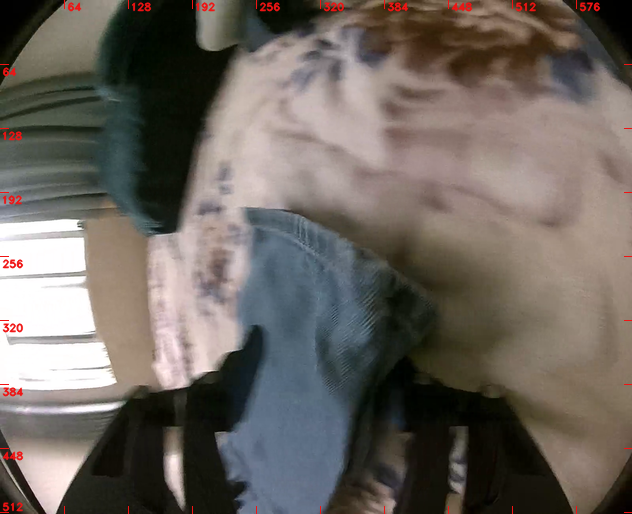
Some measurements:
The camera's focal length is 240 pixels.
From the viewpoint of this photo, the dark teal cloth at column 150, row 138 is 29.2 cm away.
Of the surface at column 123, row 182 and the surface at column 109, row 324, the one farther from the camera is the surface at column 109, row 324.
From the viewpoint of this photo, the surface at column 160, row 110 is 27.8 cm away.
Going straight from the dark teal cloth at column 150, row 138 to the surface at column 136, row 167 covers 5.4 cm.
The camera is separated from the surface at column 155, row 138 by 29.8 cm.
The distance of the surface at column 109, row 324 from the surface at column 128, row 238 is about 66.4 cm.
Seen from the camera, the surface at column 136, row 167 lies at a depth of 29.8 cm.
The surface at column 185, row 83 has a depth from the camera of 27.6 cm.
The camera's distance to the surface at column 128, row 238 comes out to 121.9 cm.
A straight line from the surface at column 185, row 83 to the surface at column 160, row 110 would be 6.2 cm long.
